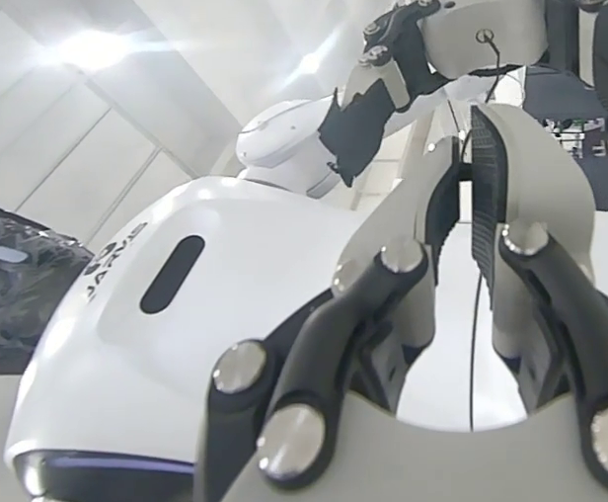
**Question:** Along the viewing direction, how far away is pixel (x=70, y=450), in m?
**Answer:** 0.440 meters.

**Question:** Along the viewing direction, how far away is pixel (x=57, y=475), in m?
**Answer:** 0.457 meters.

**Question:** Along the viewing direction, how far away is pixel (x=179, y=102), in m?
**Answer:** 5.515 meters.

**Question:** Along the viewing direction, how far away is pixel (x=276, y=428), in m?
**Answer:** 0.072 meters.

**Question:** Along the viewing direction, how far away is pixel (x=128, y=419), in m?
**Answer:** 0.424 meters.

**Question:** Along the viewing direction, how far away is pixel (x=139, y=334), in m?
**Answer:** 0.440 meters.

